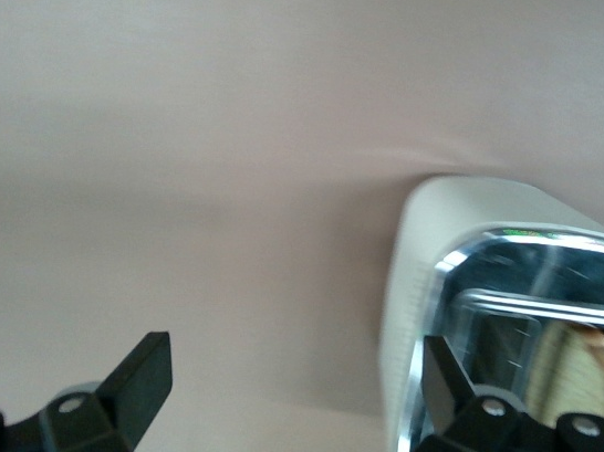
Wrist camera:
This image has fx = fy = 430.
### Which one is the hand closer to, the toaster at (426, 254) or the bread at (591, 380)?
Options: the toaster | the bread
the toaster

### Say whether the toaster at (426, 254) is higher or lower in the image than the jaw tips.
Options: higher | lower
higher

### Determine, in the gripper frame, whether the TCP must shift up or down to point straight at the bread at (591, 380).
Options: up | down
down

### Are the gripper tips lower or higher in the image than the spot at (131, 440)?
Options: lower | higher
higher

